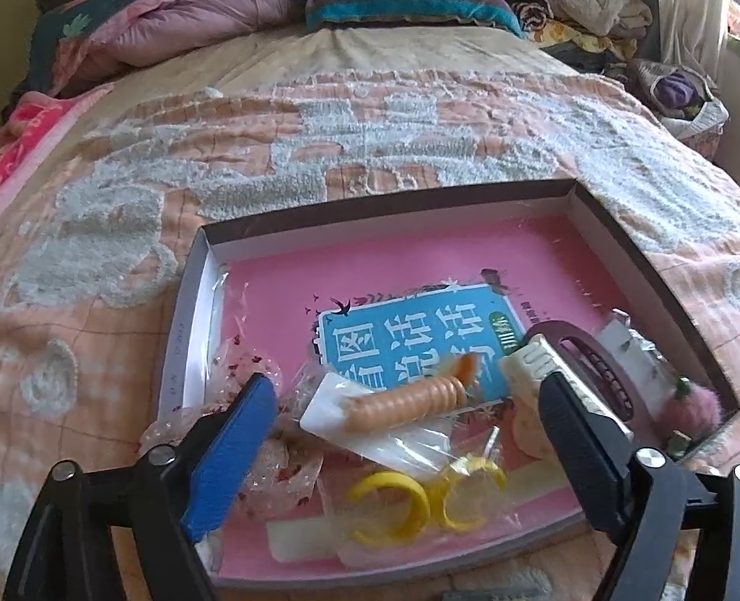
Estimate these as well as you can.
In the depth comparison of the point at column 82, row 201 and the point at column 610, row 48, the closer one is the point at column 82, row 201.
Depth-wise, of the point at column 600, row 175 and the point at column 478, row 582, the nearer is the point at column 478, row 582.
The distance from the camera to the point at column 528, row 79 is 50.6 centimeters.
The camera is separated from the point at column 184, row 424 by 15.8 centimeters.
